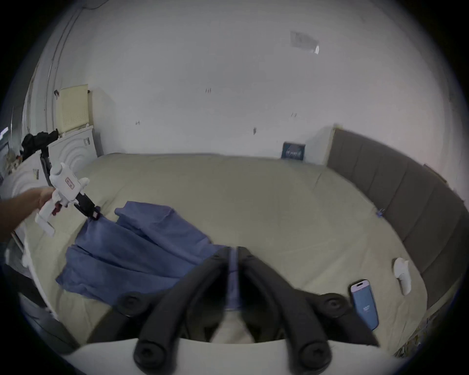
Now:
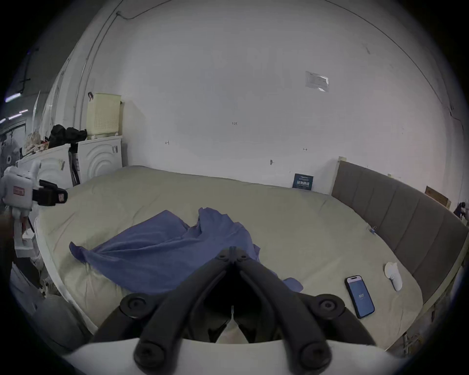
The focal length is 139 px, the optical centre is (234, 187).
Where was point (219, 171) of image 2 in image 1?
[196, 146]
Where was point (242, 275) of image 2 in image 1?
on the gripper
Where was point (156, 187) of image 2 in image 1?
[124, 175]
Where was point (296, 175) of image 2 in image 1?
[285, 144]
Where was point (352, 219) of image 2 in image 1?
[354, 197]
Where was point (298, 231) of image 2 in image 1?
[289, 219]
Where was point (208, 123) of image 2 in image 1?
[179, 94]
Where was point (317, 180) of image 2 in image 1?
[309, 149]
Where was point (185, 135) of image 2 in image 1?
[155, 111]
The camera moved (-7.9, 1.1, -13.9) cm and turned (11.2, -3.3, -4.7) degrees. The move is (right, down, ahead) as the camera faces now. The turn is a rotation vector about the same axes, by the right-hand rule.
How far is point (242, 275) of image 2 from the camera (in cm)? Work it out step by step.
In image 1: it moves with the camera, so can't triangulate
Depth ≈ 7.4 cm
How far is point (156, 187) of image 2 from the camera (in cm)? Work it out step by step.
In image 1: (124, 175)
Lens distortion: too large to triangulate
Depth ≈ 78.8 cm
